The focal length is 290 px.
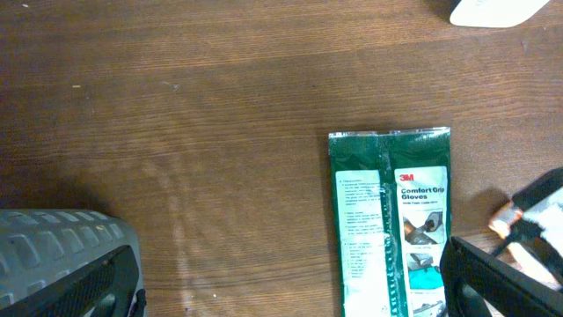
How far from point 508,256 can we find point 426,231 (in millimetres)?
105

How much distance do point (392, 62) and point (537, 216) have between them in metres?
0.22

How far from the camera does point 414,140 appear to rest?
1.093ft

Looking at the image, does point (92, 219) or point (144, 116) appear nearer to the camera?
point (92, 219)

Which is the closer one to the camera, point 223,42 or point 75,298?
point 75,298

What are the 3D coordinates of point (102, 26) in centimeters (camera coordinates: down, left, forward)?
(-16.9, 23.1, 36.3)

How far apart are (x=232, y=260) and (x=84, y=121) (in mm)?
252

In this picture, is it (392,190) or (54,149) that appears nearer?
(392,190)

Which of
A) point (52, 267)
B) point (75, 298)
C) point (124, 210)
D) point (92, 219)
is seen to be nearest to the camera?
point (75, 298)

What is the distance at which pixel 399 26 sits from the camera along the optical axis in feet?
1.17

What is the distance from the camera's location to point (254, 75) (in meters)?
0.35

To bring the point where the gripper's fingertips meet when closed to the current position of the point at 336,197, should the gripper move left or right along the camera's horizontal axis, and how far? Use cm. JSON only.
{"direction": "right", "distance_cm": 6.2}

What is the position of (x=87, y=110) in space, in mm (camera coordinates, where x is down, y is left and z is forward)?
(-60, 244, 354)

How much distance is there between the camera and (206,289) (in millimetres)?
333

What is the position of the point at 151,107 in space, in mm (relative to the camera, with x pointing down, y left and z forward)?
(-63, 162, 353)

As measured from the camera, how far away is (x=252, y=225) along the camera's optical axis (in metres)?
0.34

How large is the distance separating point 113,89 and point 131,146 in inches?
3.03

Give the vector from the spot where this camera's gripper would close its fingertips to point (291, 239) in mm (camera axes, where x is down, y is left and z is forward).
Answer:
(61, -11, 241)

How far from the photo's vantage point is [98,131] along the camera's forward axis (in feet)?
1.15

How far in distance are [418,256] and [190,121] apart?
1.014ft

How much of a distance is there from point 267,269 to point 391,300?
14.2 cm

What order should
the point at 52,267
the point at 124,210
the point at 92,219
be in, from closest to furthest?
the point at 52,267 < the point at 92,219 < the point at 124,210

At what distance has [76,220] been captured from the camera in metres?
0.27

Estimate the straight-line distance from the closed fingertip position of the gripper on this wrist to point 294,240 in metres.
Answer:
0.25

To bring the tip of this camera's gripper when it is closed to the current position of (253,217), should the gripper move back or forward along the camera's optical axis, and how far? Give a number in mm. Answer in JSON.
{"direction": "forward", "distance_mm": 244}

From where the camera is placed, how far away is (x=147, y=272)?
1.099 ft

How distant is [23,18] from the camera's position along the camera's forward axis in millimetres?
365
